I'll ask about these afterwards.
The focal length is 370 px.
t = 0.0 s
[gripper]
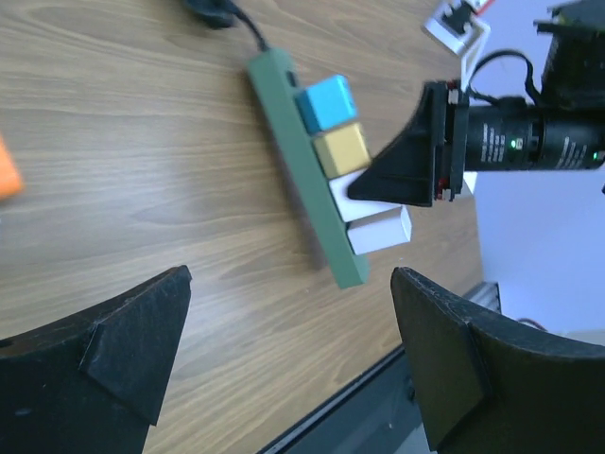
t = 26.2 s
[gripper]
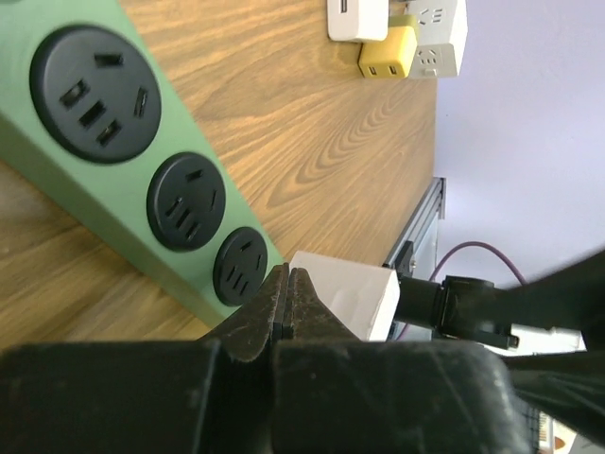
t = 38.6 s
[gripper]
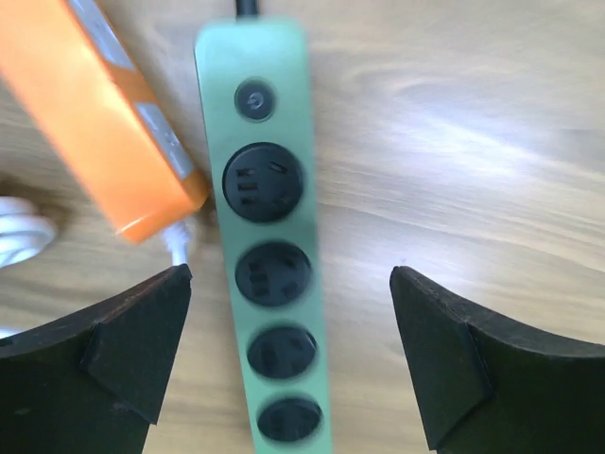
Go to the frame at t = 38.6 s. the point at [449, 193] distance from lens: 0.216 metres
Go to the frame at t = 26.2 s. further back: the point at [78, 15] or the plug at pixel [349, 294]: the plug at pixel [349, 294]
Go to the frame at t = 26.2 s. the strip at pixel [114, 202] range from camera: 0.110 metres
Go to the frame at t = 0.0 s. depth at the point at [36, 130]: 0.243 metres
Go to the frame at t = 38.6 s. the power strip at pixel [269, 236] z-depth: 0.183 metres
